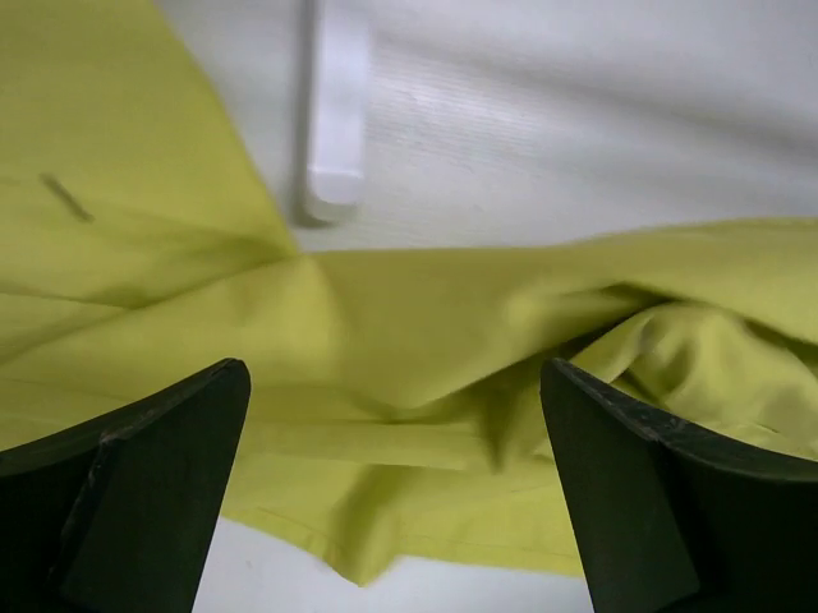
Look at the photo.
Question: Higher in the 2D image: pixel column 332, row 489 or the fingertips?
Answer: The fingertips

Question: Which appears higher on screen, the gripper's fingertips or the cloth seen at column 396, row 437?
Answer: The gripper's fingertips

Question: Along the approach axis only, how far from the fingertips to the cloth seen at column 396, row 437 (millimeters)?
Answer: Approximately 55 millimeters

